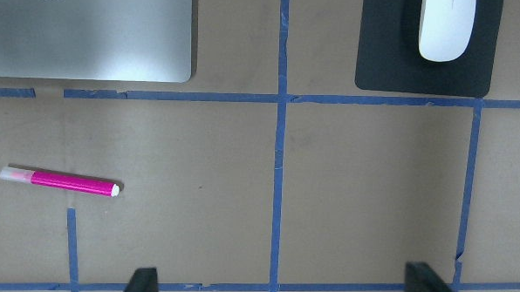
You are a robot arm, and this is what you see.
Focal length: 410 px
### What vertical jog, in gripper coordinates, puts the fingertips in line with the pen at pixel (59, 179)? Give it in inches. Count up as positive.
-1.4

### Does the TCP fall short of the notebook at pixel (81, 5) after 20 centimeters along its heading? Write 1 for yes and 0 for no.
1

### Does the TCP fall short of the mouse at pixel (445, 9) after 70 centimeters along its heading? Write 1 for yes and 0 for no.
0

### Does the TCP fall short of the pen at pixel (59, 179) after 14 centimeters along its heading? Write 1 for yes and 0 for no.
1

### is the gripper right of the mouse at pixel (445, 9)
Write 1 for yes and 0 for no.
0

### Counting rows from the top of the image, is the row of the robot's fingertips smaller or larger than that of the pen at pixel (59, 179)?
larger

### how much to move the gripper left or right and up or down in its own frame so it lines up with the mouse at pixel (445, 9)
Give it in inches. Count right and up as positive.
[8.0, 6.2]

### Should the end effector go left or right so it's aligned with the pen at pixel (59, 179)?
left

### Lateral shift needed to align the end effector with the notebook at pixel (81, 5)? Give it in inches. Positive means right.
-7.6

